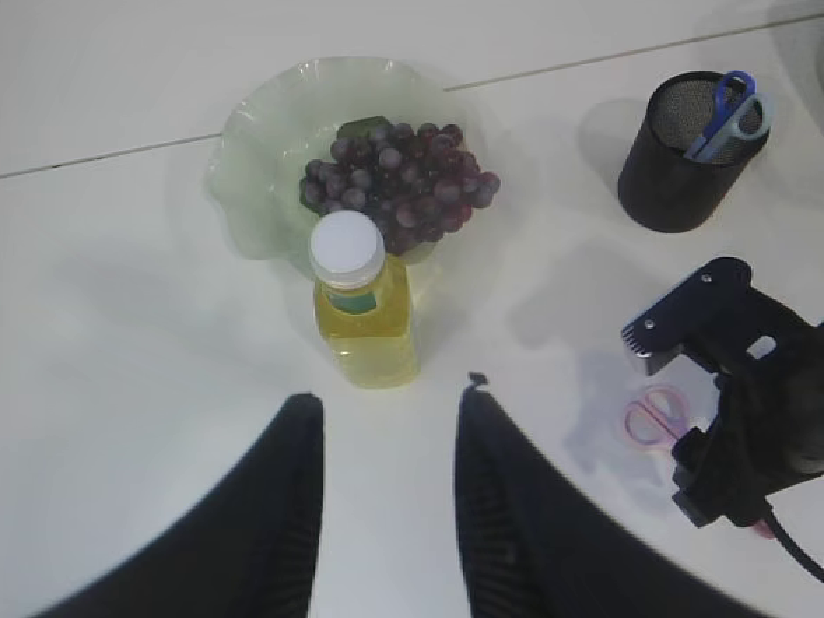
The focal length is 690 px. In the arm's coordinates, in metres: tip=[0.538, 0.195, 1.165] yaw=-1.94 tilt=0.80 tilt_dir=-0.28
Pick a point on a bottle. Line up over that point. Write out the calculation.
Bottle: pixel (363, 292)
Spot straight below the gripper: (432, 551)
Offset right in the picture ≈ -0.033 m
Offset up in the picture ≈ 0.128 m
Picture right, in the arm's axes = (cos(yaw), sin(yaw)) = (cos(-1.94), sin(-1.94)) = (-0.361, -0.933)
Picture up, in the arm's axes = (-sin(yaw), cos(yaw)) = (0.933, -0.361)
Move = offset right × picture right + offset up × picture up = -0.033 × (-0.361, -0.933) + 0.128 × (0.933, -0.361) = (0.131, -0.015) m
Goal = tip + move = (0.538, 0.195) + (0.131, -0.015) = (0.669, 0.180) m
Distance to move = √(0.131² + (-0.015)²) = 0.132 m
Lined up to begin with (within 0.02 m)? 0.132 ≥ 0.02, so no
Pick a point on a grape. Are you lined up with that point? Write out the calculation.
Grape: pixel (446, 190)
Spot straight below the gripper: (432, 551)
Offset right in the picture ≈ 0.018 m
Offset up in the picture ≈ 0.233 m
Picture right, in the arm's axes = (cos(yaw), sin(yaw)) = (cos(-1.94), sin(-1.94)) = (-0.361, -0.933)
Picture up, in the arm's axes = (-sin(yaw), cos(yaw)) = (0.933, -0.361)
Move = offset right × picture right + offset up × picture up = 0.018 × (-0.361, -0.933) + 0.233 × (0.933, -0.361) = (0.211, -0.101) m
Goal = tip + move = (0.538, 0.195) + (0.211, -0.101) = (0.749, 0.094) m
Distance to move = √(0.211² + (-0.101)²) = 0.234 m
Lined up (within 0.02 m)? 0.234 ≥ 0.02, so no
